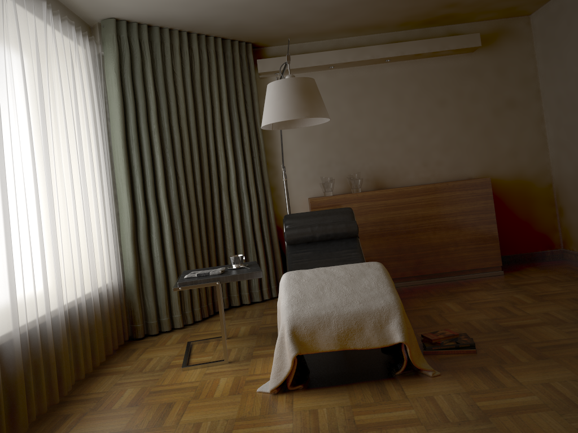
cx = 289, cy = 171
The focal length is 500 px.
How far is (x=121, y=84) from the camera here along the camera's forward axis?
3845 millimetres

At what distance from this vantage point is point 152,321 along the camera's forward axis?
3.81 meters

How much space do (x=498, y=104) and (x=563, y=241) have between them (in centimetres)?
151

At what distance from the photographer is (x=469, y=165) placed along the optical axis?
5016 millimetres

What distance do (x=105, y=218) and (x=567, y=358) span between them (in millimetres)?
2983

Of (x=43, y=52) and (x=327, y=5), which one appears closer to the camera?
(x=43, y=52)

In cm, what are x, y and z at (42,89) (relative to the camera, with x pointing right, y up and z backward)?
(-141, 47, -284)

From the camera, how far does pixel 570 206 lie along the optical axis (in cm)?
474

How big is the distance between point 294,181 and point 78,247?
243cm

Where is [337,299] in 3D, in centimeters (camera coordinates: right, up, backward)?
(25, -66, -258)

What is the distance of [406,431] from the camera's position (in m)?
1.95

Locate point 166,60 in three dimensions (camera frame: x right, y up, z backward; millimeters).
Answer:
(-1028, 935, -4173)

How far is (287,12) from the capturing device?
13.7 ft

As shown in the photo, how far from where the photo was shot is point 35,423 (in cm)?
245

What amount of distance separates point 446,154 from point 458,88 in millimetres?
682

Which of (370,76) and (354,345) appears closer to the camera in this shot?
(354,345)

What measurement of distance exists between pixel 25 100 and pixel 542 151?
4.61m

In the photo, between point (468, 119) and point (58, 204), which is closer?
point (58, 204)

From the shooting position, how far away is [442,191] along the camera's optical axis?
4.57 m

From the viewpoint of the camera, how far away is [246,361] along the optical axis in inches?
118

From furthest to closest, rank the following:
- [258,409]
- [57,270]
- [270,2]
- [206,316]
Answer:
[206,316] > [270,2] > [57,270] > [258,409]

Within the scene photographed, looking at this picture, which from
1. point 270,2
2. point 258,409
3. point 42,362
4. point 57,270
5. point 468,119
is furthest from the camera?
point 468,119

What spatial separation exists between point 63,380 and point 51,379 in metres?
0.12
